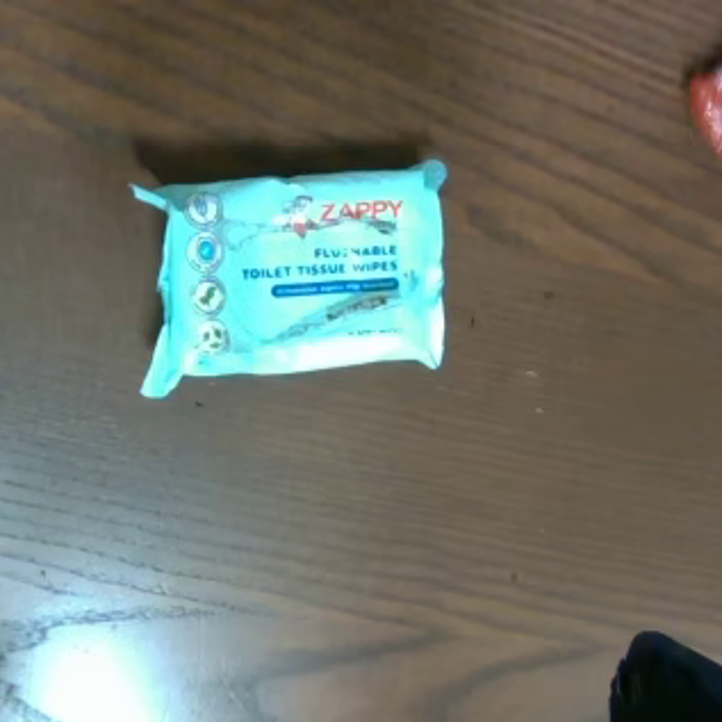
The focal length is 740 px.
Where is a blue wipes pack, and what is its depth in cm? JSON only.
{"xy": [301, 285], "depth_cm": 27.5}
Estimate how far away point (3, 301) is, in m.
0.284
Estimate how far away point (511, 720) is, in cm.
36.8
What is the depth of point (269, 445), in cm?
31.6
